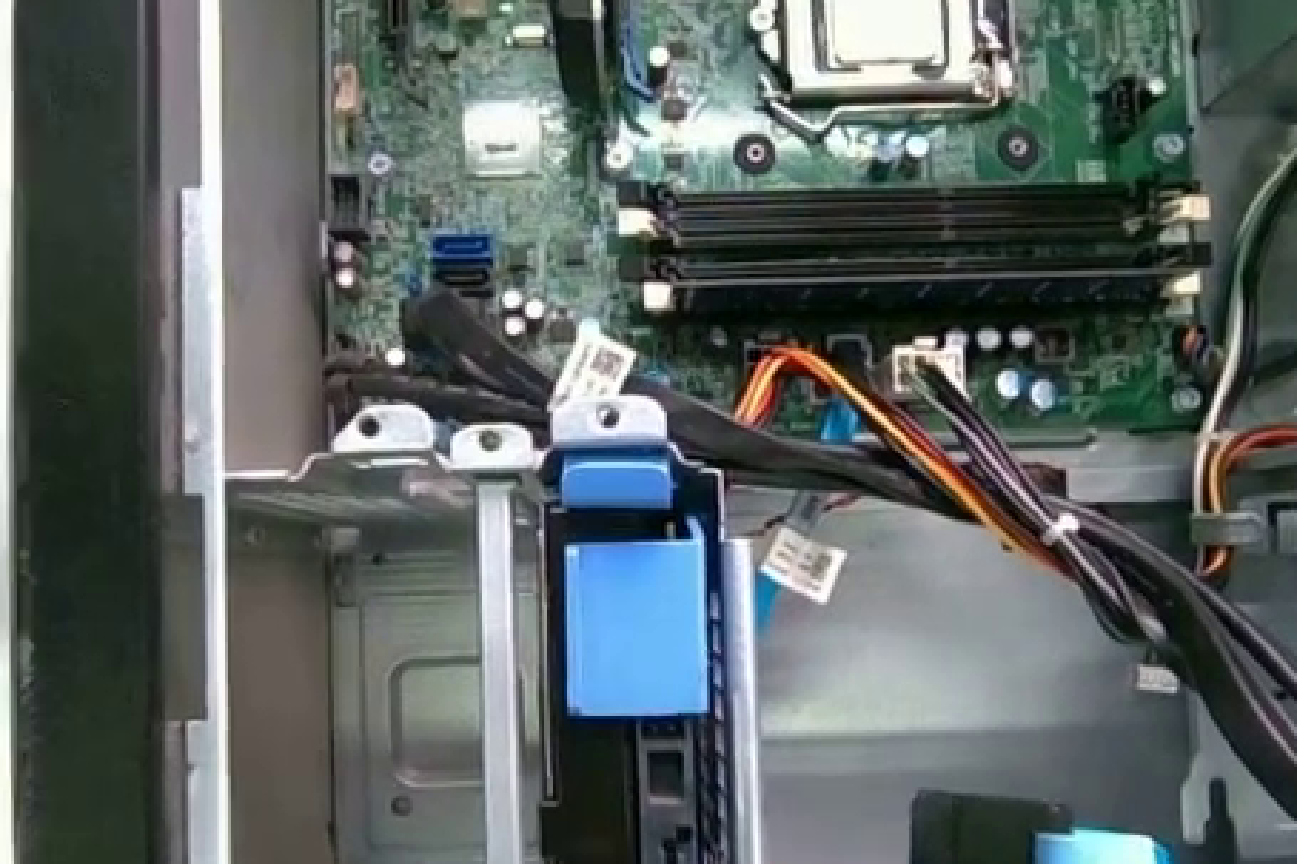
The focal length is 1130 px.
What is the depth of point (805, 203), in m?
0.31
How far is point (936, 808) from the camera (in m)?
0.12
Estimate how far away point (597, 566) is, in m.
0.17
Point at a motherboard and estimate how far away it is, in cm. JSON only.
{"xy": [705, 89], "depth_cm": 32.0}
